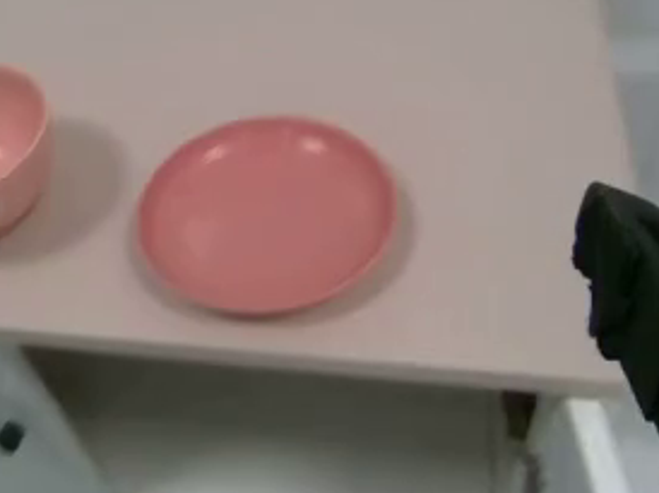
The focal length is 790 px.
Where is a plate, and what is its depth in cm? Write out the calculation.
Location: (268, 215)
Edge pixels: (135, 217), (398, 217)
Size in the image = 398 - 135 = 263 px
Real size ≈ 17.0 cm
Depth = focal length * real size / size in the image = 790 * 17.0 / 263 = 51.1 cm
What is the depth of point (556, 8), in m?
0.632
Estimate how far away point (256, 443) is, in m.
0.809
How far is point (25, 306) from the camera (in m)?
0.509
